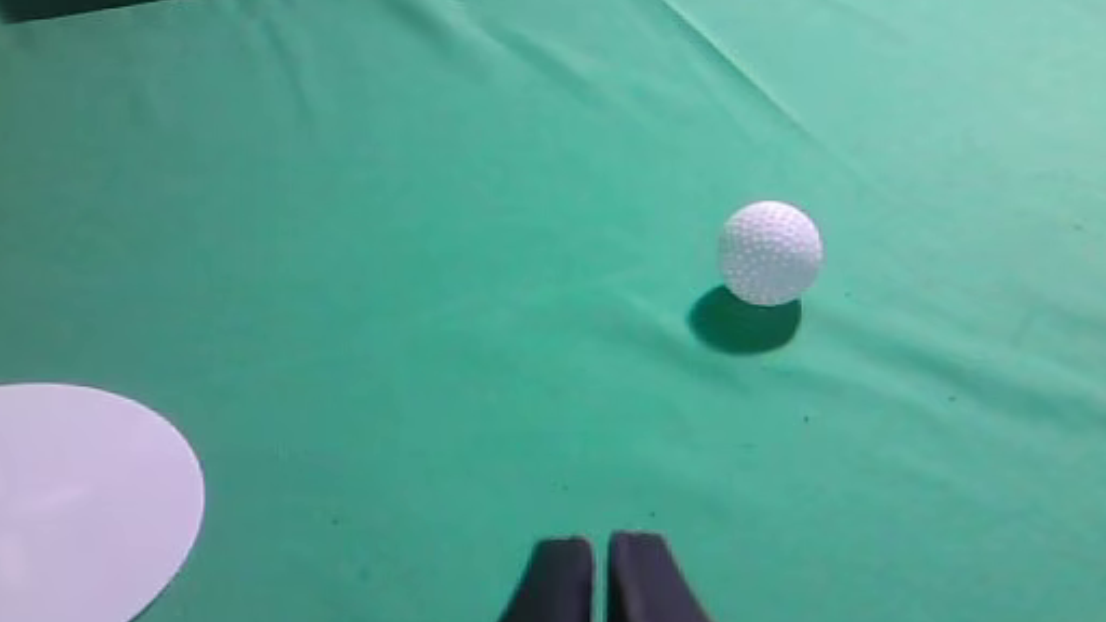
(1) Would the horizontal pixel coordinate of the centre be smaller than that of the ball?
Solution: yes
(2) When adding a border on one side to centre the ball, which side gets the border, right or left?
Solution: right
